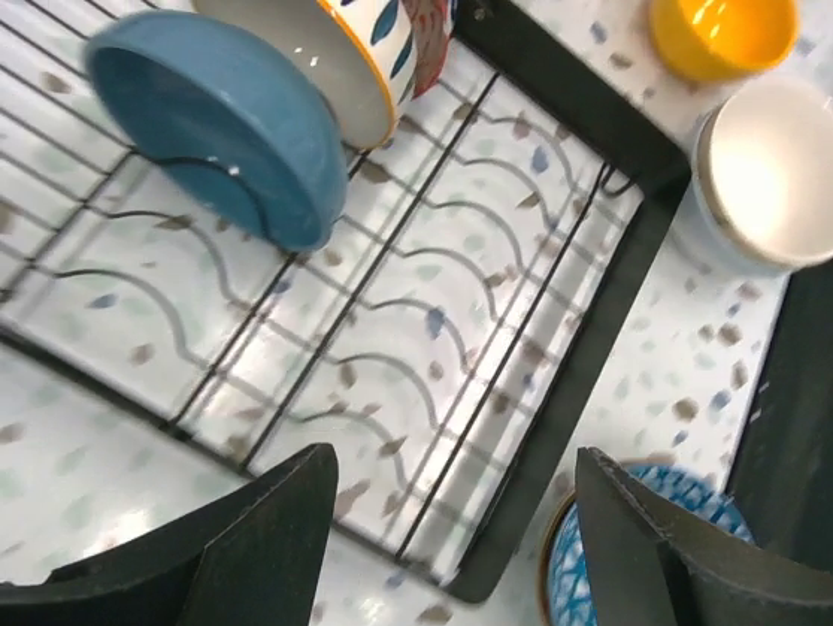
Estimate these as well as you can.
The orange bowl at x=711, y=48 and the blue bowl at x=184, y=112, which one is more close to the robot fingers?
the blue bowl
